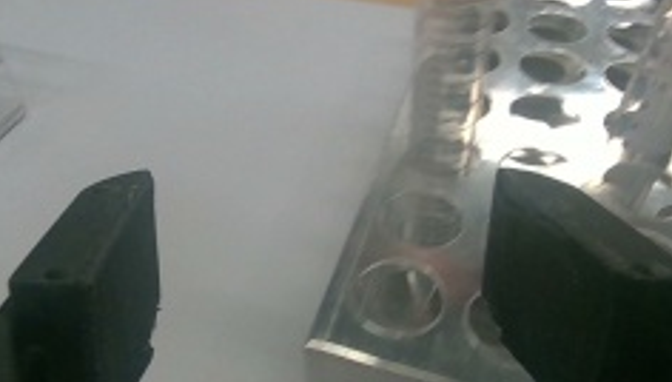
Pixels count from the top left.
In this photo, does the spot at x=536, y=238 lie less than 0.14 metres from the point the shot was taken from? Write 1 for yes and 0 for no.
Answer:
1
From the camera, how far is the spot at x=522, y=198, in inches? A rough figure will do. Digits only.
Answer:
4
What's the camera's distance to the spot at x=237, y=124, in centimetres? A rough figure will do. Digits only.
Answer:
29
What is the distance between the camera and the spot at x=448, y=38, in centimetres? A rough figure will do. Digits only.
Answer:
13
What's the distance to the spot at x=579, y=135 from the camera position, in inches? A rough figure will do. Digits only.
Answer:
7
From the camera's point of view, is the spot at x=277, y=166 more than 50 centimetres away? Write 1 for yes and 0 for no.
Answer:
0
